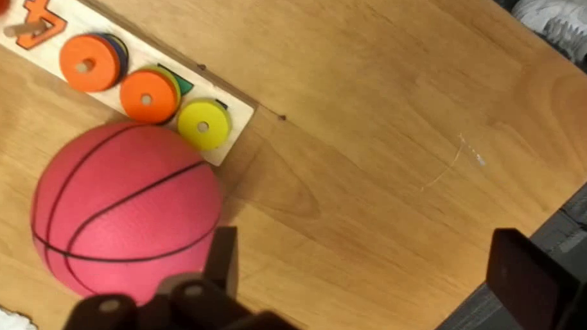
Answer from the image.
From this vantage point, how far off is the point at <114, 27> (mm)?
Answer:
Maybe 310 mm.
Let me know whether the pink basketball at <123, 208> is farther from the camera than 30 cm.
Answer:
No
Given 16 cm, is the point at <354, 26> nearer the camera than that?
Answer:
No
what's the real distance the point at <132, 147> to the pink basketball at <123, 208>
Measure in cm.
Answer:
About 3.8 cm, straight-line.
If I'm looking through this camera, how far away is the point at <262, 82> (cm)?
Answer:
Close to 34.3 cm.
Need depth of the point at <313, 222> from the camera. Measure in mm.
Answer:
The camera is 392 mm from the point at <313, 222>.
